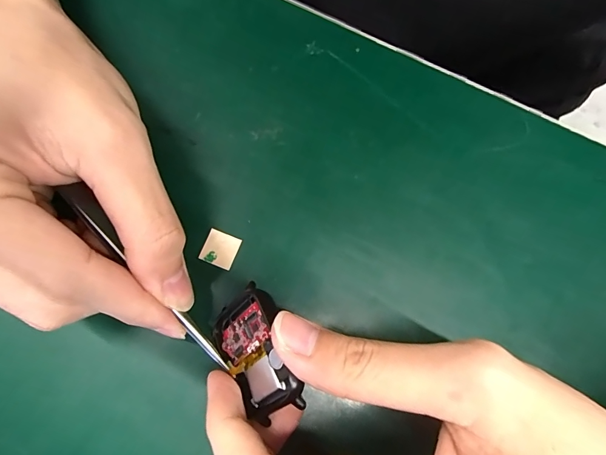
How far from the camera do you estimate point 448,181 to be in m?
0.19

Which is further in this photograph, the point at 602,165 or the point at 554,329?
the point at 602,165

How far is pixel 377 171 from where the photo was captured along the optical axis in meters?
0.19

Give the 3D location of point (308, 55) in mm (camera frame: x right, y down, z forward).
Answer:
(2, -88, 202)

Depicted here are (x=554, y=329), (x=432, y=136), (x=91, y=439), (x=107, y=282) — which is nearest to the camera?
(x=107, y=282)

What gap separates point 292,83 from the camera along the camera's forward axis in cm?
19.7

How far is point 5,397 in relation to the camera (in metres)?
0.15

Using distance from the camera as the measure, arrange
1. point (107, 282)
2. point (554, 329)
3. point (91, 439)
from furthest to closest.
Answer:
point (554, 329) > point (91, 439) > point (107, 282)

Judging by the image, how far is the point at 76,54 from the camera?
130mm

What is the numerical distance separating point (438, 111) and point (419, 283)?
86mm

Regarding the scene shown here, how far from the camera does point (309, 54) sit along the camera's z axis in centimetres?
20.2

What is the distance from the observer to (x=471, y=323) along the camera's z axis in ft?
0.56

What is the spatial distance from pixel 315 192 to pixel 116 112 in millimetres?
92

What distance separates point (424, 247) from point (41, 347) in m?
0.18

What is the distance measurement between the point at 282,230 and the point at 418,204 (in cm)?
6.4

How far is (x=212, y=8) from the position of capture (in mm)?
204

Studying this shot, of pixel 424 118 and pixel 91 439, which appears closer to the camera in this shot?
pixel 91 439

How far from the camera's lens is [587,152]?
0.20 m

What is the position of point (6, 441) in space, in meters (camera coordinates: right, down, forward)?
(-0.124, 0.089, 0.144)

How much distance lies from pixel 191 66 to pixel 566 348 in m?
0.21

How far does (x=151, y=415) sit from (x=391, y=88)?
0.626 feet

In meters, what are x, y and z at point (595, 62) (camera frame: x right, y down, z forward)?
(0.250, -0.141, 0.363)
